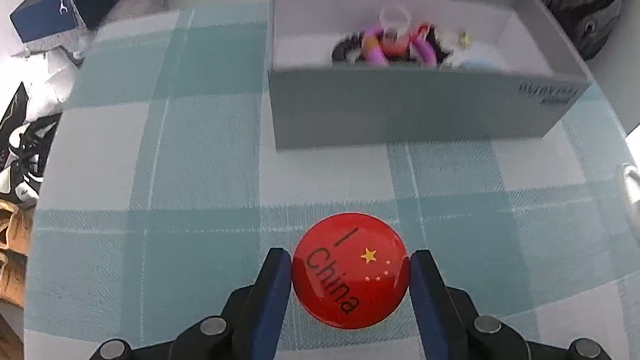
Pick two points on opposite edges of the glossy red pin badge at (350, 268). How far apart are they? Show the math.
Physical size ≈ 4.2 cm
Endpoints: (350, 213), (350, 329)
Size in pixels = 329 − 213 = 116 px
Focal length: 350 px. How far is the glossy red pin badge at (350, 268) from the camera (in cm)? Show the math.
Distance from the camera = focal length × physical size ÷ size in pixels = 350 × 4.2 ÷ 116 = 12.7 cm
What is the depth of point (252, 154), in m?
0.19
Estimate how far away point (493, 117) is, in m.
0.19
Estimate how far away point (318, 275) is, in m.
0.12
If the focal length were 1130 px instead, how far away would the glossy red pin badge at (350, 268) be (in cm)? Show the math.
Distance from the camera = focal length × physical size ÷ size in pixels = 1130 × 4.2 ÷ 116 = 40.9 cm
